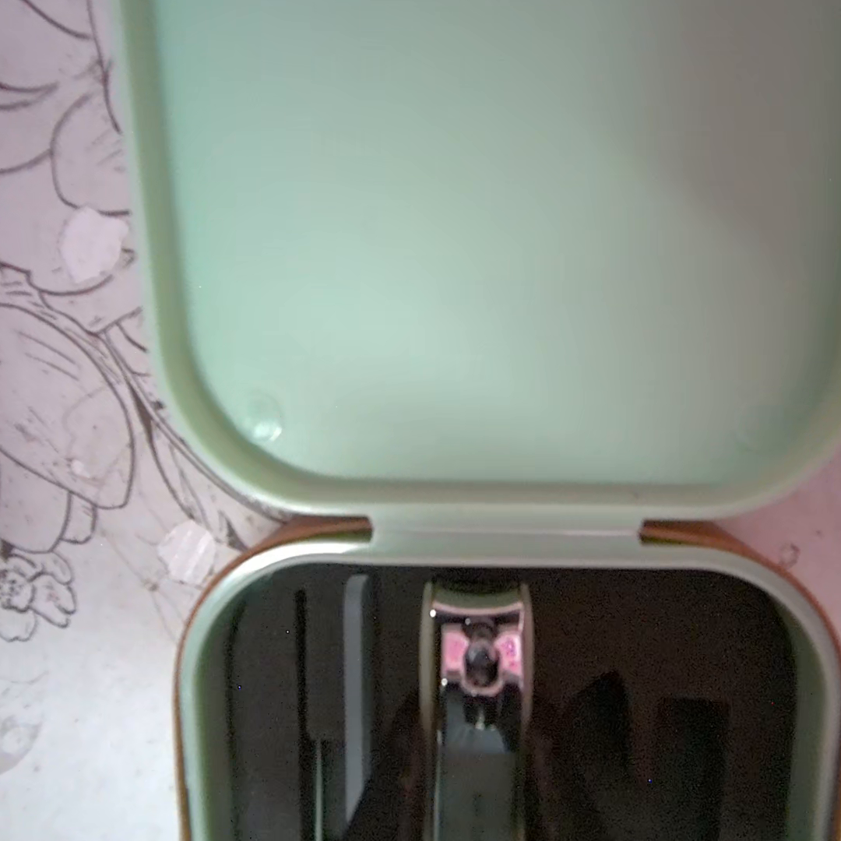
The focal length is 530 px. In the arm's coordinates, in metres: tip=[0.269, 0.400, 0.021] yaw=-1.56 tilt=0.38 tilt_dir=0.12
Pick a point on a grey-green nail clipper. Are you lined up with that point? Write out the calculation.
Grey-green nail clipper: at (476, 825)
Spot straight below the gripper: (479, 701)
Error right in the picture ~ 0.001 m
Error up in the picture ~ 0.007 m, ignoring height (the point only appears below the landing spot because of the viewpoint)
Picture right, in the arm's axes = (cos(yaw), sin(yaw)) = (cos(-1.56), sin(-1.56)) = (0.011, -1.000)
Picture up, in the arm's axes = (-sin(yaw), cos(yaw)) = (1.000, 0.011)
Move = error right * picture right + error up * picture up = 0.001 * (0.011, -1.000) + 0.007 * (1.000, 0.011) = (0.007, -0.001) m
New position = tip + move = (0.269, 0.400) + (0.007, -0.001) = (0.276, 0.399) m
Length of the move = sqrt(0.007**2 + (-0.001)**2) = 0.007 m
Lined up (within 0.02 m)? 0.007 < 0.02, so yes
